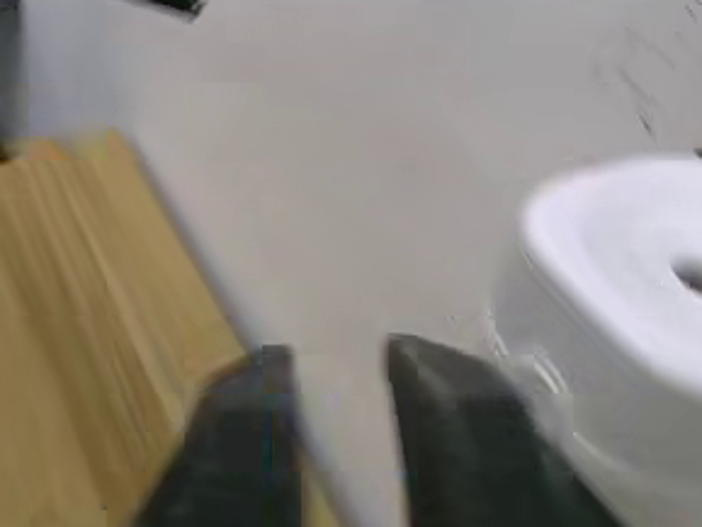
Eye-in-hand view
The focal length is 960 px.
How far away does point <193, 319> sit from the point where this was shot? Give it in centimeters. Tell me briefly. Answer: From the viewpoint of this photo, point <193, 319> is 48.7cm away.
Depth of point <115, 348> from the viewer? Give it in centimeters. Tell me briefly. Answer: Point <115, 348> is at a depth of 45.6cm.
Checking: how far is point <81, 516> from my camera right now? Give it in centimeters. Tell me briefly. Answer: Point <81, 516> is at a depth of 37.4cm.
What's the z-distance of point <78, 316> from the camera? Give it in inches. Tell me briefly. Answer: The range from the camera to point <78, 316> is 18.3in.
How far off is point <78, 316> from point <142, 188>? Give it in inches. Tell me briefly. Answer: The segment joining point <142, 188> and point <78, 316> has a length of 5.2in.
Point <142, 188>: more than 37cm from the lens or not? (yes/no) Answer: Yes.
